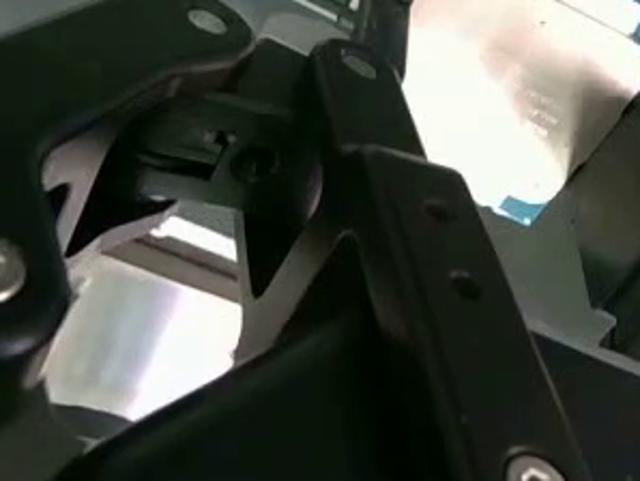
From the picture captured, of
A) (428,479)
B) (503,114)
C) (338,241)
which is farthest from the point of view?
(503,114)

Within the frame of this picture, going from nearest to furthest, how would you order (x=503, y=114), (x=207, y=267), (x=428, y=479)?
1. (x=428, y=479)
2. (x=503, y=114)
3. (x=207, y=267)

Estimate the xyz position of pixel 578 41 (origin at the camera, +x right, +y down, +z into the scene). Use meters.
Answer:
(0.043, -0.033, 0.136)

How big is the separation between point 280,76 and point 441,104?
4.4 cm

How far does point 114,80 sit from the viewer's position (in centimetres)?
9.0

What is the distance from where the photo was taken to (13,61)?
0.286 feet

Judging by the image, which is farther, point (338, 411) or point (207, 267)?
point (207, 267)

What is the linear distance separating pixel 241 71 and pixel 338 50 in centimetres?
1.4

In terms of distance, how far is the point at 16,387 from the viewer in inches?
2.65

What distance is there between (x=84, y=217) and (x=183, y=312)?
0.338m

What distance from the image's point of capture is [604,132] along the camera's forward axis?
14.8 cm

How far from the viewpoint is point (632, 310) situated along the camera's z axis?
4.81 inches

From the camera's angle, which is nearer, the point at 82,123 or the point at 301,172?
the point at 82,123

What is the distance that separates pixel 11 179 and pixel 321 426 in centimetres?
3.3

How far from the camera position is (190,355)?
431 mm

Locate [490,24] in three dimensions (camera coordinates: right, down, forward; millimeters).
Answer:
(28, -36, 136)

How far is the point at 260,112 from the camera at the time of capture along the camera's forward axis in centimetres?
10.5

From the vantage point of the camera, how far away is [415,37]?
139 millimetres

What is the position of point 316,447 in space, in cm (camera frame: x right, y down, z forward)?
(0.0, 1.6, 6.9)

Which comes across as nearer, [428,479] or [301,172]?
[428,479]

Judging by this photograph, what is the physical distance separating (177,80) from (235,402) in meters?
0.041

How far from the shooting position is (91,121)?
0.282ft

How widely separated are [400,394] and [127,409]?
355 mm
